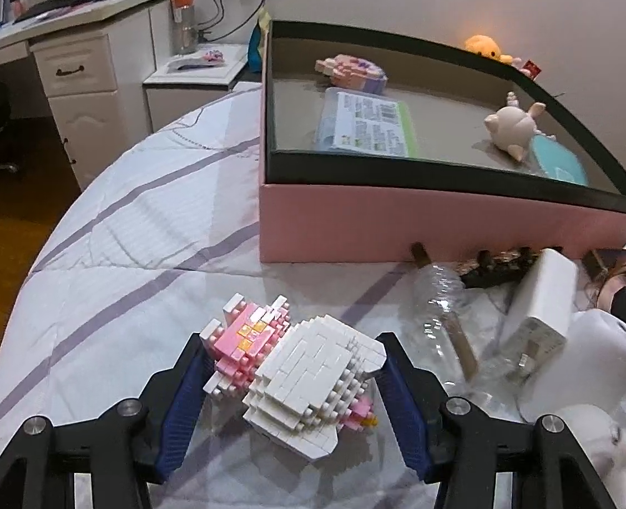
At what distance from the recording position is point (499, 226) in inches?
6.10

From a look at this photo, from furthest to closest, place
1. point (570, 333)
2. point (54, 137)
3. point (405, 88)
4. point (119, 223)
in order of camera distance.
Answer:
point (54, 137) → point (405, 88) → point (119, 223) → point (570, 333)

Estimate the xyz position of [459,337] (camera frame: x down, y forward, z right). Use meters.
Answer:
(0.035, 0.132, 0.062)

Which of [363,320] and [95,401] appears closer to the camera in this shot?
[95,401]

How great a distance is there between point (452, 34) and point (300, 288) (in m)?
1.32

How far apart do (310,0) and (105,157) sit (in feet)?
3.00

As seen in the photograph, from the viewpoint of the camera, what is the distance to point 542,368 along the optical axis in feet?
0.39

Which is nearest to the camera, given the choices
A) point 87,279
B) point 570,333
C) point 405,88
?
point 570,333

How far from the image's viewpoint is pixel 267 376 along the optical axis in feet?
0.30

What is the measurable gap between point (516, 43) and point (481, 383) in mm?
1433

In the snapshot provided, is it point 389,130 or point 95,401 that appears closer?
point 95,401

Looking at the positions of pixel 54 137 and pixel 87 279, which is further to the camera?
pixel 54 137

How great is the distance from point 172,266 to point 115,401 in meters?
0.07

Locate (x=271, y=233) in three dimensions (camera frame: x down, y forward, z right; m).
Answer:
(-0.009, 0.145, -0.018)

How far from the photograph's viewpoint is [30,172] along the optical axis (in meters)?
1.19

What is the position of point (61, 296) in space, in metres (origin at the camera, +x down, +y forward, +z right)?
(0.020, 0.126, -0.116)

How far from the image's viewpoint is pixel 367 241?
0.505 ft

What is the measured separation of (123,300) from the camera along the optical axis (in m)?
0.13

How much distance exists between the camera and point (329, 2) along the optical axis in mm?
992

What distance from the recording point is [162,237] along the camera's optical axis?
15.7 centimetres

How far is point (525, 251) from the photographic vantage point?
16.8 cm

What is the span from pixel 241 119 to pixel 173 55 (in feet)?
3.62

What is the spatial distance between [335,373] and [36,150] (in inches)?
77.82
